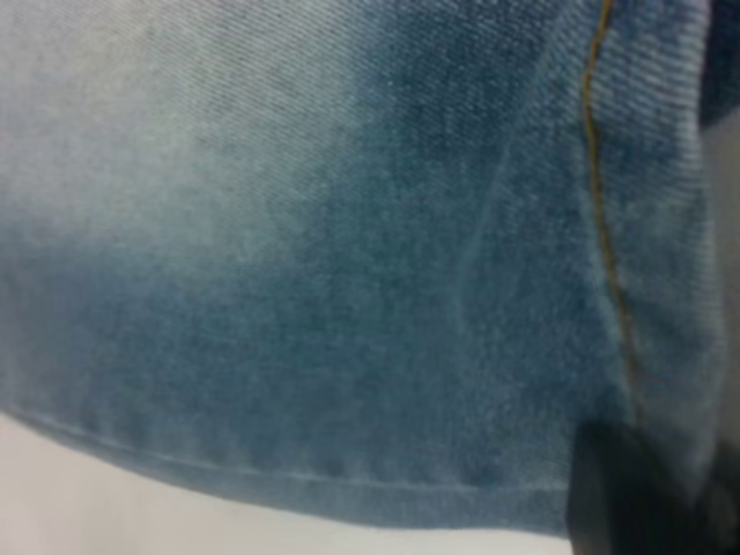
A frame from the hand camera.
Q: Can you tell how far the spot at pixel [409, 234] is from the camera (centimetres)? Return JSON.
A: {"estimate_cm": 14.4}
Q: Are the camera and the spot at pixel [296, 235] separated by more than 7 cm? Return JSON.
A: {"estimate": true}
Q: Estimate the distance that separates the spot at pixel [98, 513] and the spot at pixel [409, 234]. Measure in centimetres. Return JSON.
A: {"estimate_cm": 18.7}
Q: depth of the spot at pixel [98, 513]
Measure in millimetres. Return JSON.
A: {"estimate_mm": 263}
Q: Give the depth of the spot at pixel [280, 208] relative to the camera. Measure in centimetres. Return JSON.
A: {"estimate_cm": 15.5}
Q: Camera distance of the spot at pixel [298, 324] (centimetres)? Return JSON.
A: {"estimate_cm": 16.4}
